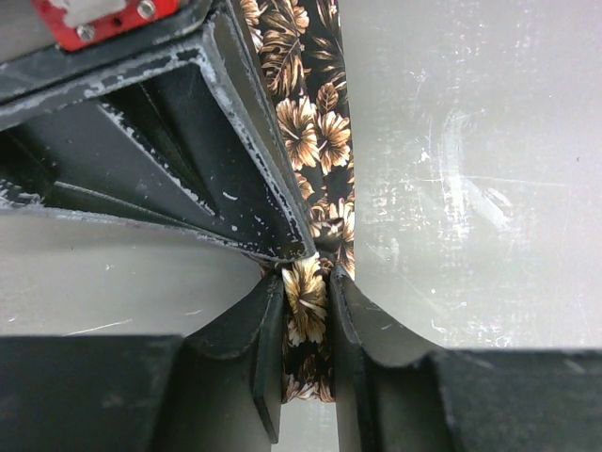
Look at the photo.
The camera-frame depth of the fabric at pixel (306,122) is 135 millimetres.
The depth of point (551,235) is 144 millimetres.
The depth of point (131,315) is 160 millimetres.
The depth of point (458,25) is 133 millimetres.
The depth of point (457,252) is 147 millimetres.
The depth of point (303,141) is 136 millimetres.
